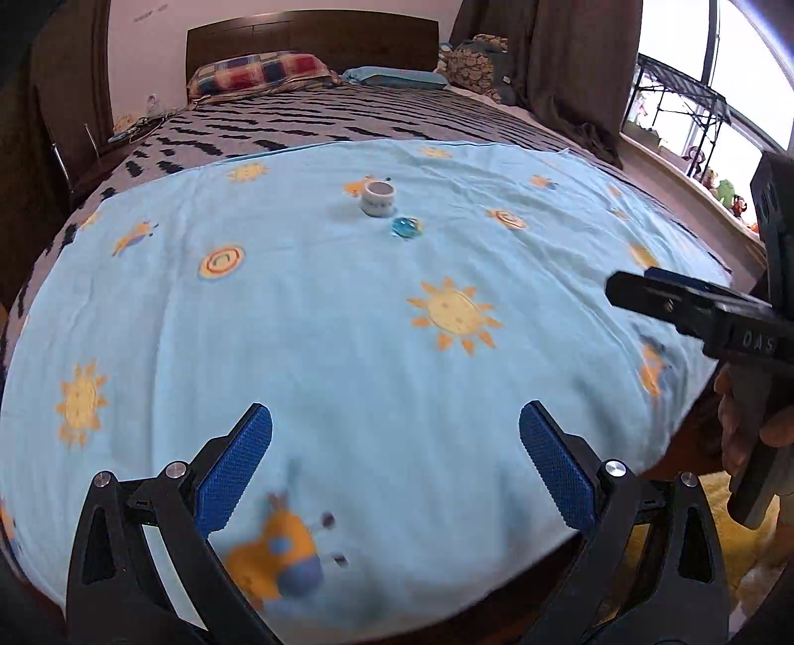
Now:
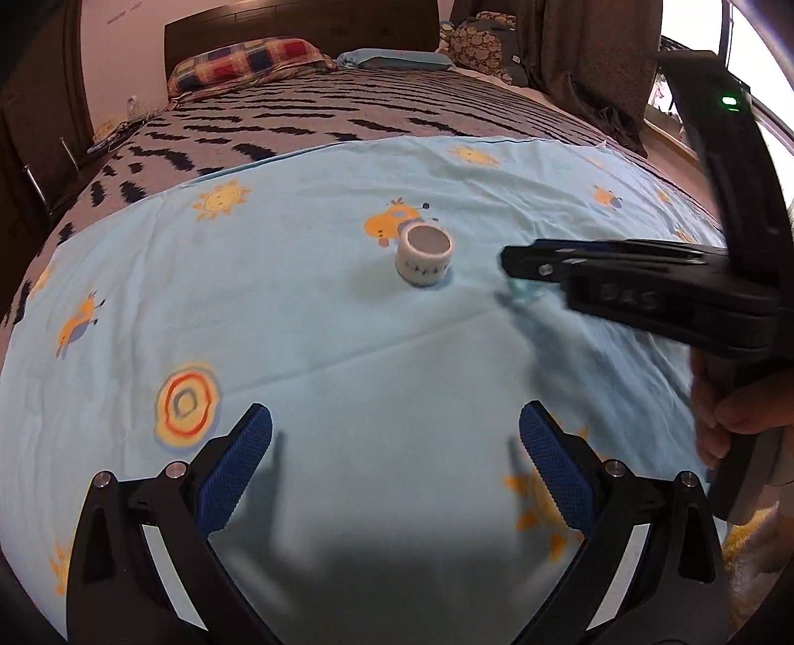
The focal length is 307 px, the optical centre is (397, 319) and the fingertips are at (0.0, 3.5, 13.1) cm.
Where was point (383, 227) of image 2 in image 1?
[357, 189]
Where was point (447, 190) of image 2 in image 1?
[405, 171]
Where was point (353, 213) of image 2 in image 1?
[337, 180]
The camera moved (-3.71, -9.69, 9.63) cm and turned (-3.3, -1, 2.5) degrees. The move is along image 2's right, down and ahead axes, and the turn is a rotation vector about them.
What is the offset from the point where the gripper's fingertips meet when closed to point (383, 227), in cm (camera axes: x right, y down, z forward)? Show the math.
Match in image 1: (357, 189)
Lens distortion: too large to triangulate
Depth ≈ 21.9 cm
Right of the camera ≈ -1.0 cm
Down from the camera ≈ -6.8 cm
From the fingertips = (right, down, depth) − fingertips = (-1.0, -6.8, 21.9) − (0.0, 3.5, 13.1) = (-1.0, -10.3, 8.8) cm
Would the fingertips close on that exact spot? no
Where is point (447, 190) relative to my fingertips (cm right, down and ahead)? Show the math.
Match in image 1: (405, 171)
Lens distortion: too large to triangulate
Depth ≈ 25.9 cm
Right of the camera ≈ 4.5 cm
Down from the camera ≈ -11.8 cm
From the fingertips = (right, down, depth) − fingertips = (4.5, -11.8, 25.9) − (0.0, 3.5, 13.1) = (4.5, -15.3, 12.8) cm
Would the fingertips close on that exact spot? no
